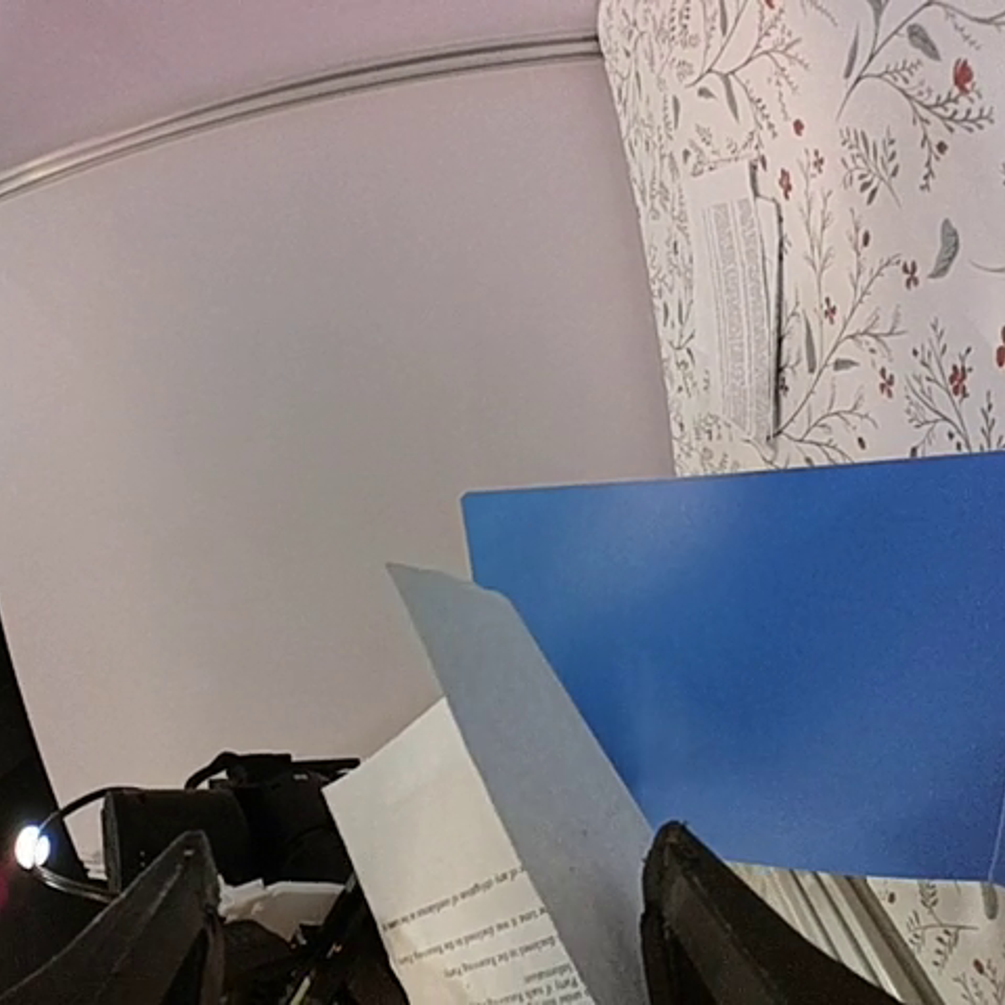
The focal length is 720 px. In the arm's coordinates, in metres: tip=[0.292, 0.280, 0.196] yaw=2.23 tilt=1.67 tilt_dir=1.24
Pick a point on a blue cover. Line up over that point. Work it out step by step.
Blue cover: pixel (802, 658)
Spot straight below the gripper: right of the picture
Error right in the picture ~ 0.137 m, ignoring height (the point only appears left of the landing spot because of the viewpoint)
Error up in the picture ~ -0.063 m
Picture right, in the arm's axes = (cos(yaw), sin(yaw)) = (cos(2.23), sin(2.23)) = (-0.612, 0.790)
Picture up, in the arm's axes = (-sin(yaw), cos(yaw)) = (-0.790, -0.612)
Move = error right * picture right + error up * picture up = 0.137 * (-0.612, 0.790) + (-0.063) * (-0.790, -0.612) = (-0.034, 0.147) m
New position = tip + move = (0.292, 0.280) + (-0.034, 0.147) = (0.258, 0.427) m
Length of the move = sqrt((-0.034)**2 + 0.147**2) = 0.151 m
Lined up to begin with (within 0.02 m)? 0.151 >= 0.02, so no
